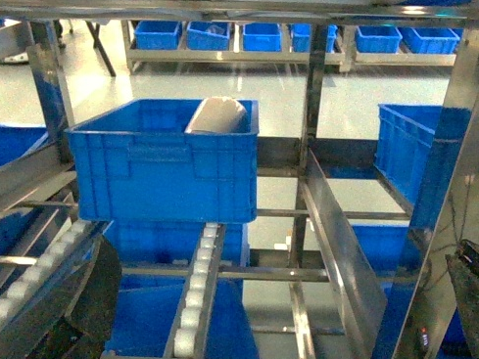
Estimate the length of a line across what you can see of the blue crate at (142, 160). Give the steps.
Physical size ≈ 30.4 cm
Opposite edges: (74, 159), (256, 162)
Size in the image = √((256 − 74)² + (162 − 159)²) = 182 px
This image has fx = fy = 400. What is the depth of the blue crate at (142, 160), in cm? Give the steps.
Depth = focal length × physical size / size in the image = 400 × 30.4 / 182 = 66.8 cm
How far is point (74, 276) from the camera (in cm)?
8.5
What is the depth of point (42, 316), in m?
0.073
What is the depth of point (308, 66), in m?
0.941
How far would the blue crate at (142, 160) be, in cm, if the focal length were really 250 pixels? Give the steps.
Depth = focal length × physical size / size in the image = 250 × 30.4 / 182 = 41.8 cm
